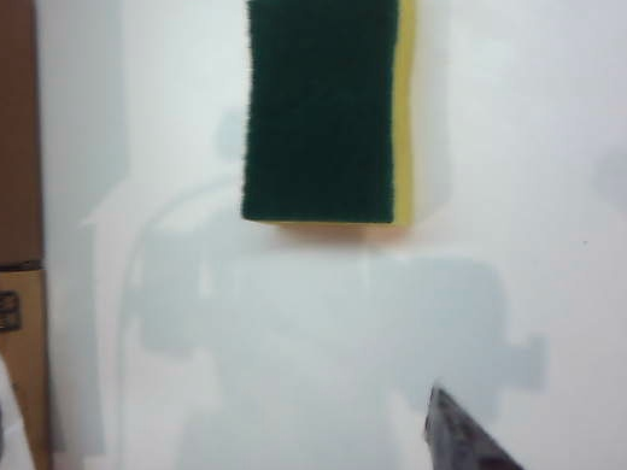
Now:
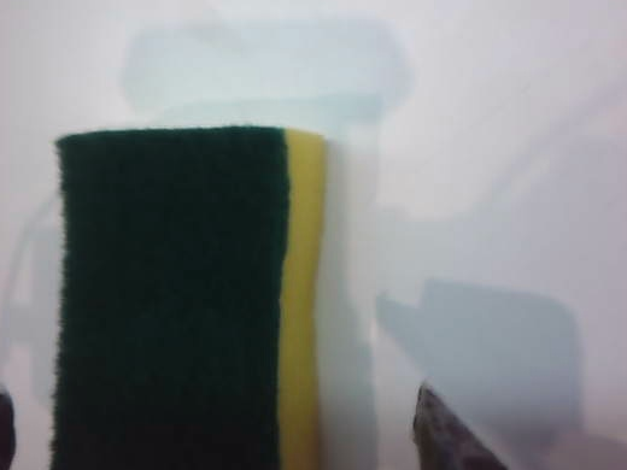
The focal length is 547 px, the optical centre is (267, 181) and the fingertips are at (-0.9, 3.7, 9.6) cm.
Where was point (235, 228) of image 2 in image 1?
[365, 29]
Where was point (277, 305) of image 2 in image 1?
[394, 71]
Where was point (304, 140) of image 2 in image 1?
out of view
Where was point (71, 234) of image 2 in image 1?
[257, 58]
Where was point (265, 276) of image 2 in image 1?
[383, 55]
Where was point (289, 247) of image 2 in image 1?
[399, 38]
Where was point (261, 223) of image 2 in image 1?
[381, 23]
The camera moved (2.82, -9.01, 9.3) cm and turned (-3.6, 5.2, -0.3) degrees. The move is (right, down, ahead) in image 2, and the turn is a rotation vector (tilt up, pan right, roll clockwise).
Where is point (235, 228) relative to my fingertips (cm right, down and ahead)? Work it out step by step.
In image 1: (365, 29)
Lens distortion: small
Without the rotation = (365, 29) rotated by (3.6, -5.2, 0.3) degrees = (317, -6)
Parallax in y = -6 - 228 = -234 px
Pixels from centre = -6 - 181 = -187 px
Depth = (focal length * move down - pixels from centre * move ahead) / parallax = (547 * (-9.01) - (-187) * 9.3) / (-234) = (-4928.47 - (-1739.1)) / (-234) = -3189.37 / (-234) = 13.6 cm
Right of the camera = (x - centre x) * depth / focal length = (235 - 267) * 13.6 / 547 = -0.8 cm
Down from the camera = (y - centre y) * depth / focal length = (228 - 181) * 13.6 / 547 = 1.2 cm
From the fingertips = (right, down, depth) - fingertips = (-0.8, 1.2, 13.6) - (-0.9, 3.7, 9.6) = (0.1, -2.5, 4.0) cm
Between the fingers? no
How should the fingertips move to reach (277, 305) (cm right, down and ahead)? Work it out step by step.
In image 1: (394, 71)
Lens distortion: small
Without the rotation = (394, 71) rotated by (3.6, -5.2, 0.3) degrees = (345, 37)
Parallax in y = 37 - 305 = -268 px
Pixels from centre = 37 - 181 = -144 px
Depth = (focal length * move down - pixels from centre * move ahead) / parallax = (547 * (-9.01) - (-144) * 9.3) / (-268) = (-4928.47 - (-1339.2)) / (-268) = -3589.27 / (-268) = 13.4 cm
Right of the camera = (x - centre x) * depth / focal length = (277 - 267) * 13.4 / 547 = 0.2 cm
Down from the camera = (y - centre y) * depth / focal length = (305 - 181) * 13.4 / 547 = 3.0 cm
From the fingertips = (right, down, depth) - fingertips = (0.2, 3.0, 13.4) - (-0.9, 3.7, 9.6) = (1.1, -0.7, 3.8) cm
Between the fingers? no
